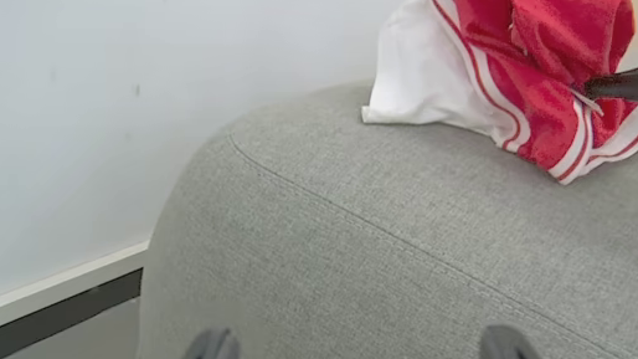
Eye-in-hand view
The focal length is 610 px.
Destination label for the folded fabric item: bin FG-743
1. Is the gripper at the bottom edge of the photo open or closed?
Open
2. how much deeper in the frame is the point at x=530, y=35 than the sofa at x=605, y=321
7.0 centimetres, approximately.
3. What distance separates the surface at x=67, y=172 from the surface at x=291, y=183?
roughly 32.8 centimetres
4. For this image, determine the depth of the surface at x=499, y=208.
The surface at x=499, y=208 sits about 35.2 centimetres away.
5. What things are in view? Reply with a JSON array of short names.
["red and white cloth", "padded fabric seat", "wall", "baseboard", "floor", "gripper fingertips", "dark tool tip"]
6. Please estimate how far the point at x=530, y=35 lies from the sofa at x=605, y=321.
Looks like 16.8 centimetres.
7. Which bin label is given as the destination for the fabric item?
FG-743
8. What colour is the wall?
White or very light grey
